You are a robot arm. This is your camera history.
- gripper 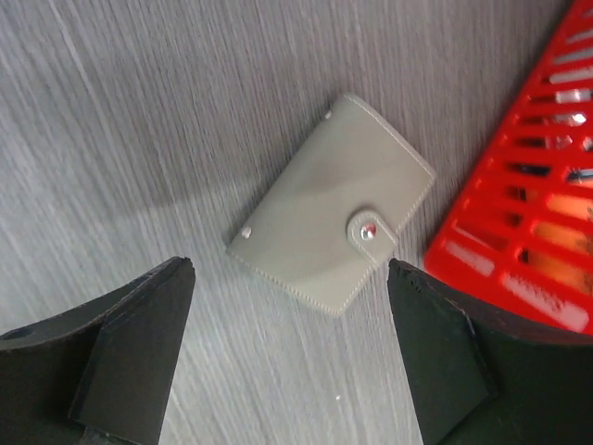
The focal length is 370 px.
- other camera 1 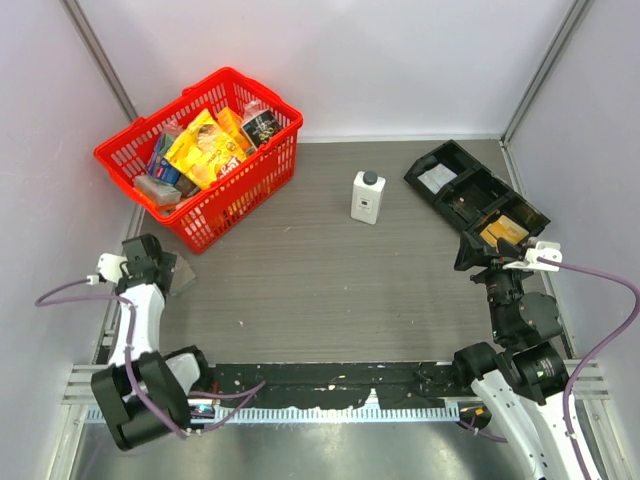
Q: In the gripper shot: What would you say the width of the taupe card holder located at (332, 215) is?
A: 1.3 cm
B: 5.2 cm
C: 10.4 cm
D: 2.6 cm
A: C
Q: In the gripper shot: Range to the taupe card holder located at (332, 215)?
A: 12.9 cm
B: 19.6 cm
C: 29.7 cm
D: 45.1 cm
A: B
